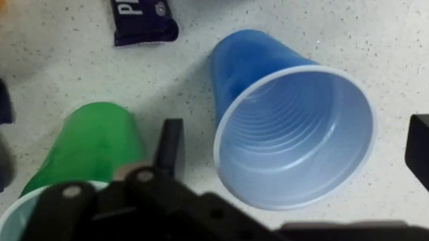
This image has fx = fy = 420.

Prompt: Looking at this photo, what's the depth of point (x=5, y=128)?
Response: 32.2 centimetres.

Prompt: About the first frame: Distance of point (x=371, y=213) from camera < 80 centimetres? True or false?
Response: True.

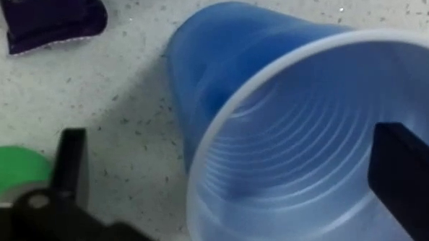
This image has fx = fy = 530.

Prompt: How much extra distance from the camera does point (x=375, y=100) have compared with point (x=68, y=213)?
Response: 9.9 centimetres.

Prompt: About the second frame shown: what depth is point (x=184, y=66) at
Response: 21.2 centimetres.

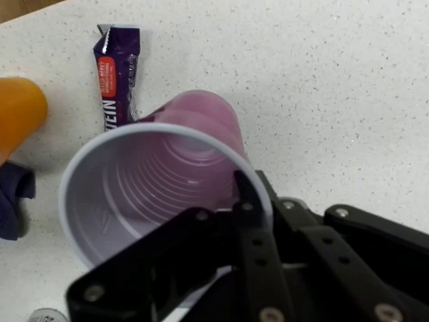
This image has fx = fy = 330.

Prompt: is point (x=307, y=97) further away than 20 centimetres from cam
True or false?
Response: True.

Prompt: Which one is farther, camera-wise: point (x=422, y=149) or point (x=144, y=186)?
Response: Point (x=422, y=149).

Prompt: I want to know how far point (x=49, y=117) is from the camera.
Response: 33.7 centimetres.

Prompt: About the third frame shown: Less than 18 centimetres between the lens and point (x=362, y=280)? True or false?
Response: True.

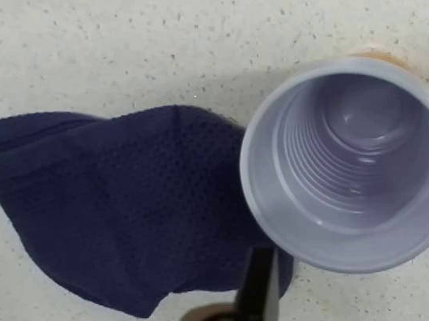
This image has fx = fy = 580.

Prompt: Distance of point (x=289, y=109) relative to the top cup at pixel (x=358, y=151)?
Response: 8.6 centimetres.

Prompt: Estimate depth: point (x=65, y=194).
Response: 38.8 centimetres.

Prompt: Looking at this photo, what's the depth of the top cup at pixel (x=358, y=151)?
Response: 34.6 centimetres.

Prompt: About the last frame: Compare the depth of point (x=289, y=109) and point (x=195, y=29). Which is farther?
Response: Point (x=195, y=29).

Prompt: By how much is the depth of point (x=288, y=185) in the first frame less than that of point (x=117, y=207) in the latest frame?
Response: 12.0 centimetres.

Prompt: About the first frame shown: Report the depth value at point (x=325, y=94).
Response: 26.2 centimetres.

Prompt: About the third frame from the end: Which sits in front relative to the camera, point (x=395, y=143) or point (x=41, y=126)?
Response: Point (x=395, y=143).

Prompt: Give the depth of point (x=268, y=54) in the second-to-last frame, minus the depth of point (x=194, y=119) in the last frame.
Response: -5.5 centimetres.

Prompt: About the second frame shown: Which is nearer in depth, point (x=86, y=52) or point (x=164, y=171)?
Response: Point (x=86, y=52).

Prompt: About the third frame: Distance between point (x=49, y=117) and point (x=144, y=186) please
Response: 20.9 centimetres.

